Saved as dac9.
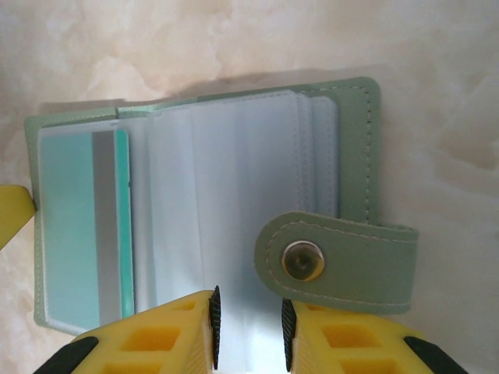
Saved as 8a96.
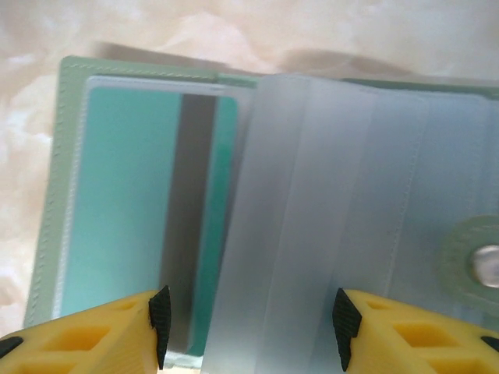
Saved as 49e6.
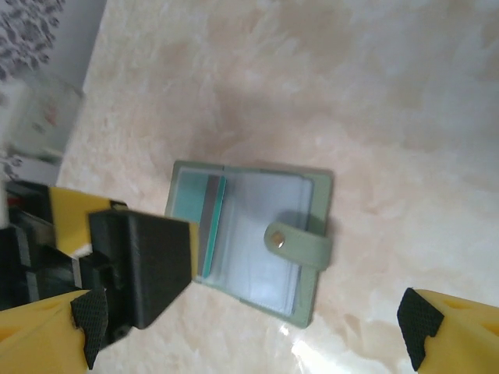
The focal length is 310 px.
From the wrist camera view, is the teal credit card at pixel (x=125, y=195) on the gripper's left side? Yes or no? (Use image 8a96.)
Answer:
yes
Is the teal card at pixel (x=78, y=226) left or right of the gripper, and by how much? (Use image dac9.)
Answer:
7.5 centimeters to the left
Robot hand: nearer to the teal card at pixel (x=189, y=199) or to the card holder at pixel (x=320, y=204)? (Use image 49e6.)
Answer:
the card holder
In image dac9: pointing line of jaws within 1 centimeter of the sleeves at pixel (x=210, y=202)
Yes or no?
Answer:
no
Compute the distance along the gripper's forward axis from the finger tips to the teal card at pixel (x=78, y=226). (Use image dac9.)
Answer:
4.4 centimeters
